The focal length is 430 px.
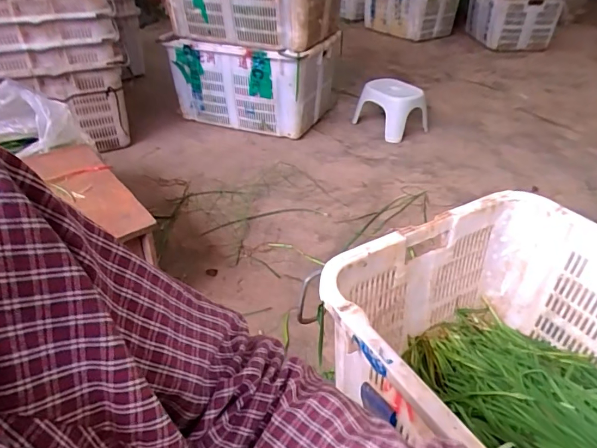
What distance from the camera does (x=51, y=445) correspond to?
0.191m

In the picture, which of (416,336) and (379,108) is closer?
(416,336)

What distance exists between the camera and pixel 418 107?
1707 millimetres

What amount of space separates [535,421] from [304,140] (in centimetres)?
125.3

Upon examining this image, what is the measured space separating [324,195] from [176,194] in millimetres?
488

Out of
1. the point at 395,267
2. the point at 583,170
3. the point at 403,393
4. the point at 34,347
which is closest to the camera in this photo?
the point at 34,347

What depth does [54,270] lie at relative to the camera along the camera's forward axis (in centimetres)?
19.5

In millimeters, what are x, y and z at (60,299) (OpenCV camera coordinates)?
(-109, 35, 197)

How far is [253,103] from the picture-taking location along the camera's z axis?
1.613 metres

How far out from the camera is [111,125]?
1.515 meters

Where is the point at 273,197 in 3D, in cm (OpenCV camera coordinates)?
(-8.2, -8.8, 139.3)

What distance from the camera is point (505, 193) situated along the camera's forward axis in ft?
2.501

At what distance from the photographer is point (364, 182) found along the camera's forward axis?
147.6 cm

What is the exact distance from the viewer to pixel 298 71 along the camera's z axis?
1.484 metres

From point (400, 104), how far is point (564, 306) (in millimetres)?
1115

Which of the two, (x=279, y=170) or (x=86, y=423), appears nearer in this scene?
(x=86, y=423)

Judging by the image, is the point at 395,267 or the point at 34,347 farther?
the point at 395,267

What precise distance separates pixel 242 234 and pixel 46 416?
1.037 metres

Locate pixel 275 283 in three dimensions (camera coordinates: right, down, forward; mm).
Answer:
(-58, 152, 1095)

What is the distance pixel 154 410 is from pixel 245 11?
4.500ft

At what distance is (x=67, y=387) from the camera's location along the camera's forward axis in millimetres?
200

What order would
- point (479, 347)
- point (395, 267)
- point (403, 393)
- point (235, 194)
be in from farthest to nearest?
point (235, 194) → point (479, 347) → point (395, 267) → point (403, 393)

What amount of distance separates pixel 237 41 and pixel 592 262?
1221mm
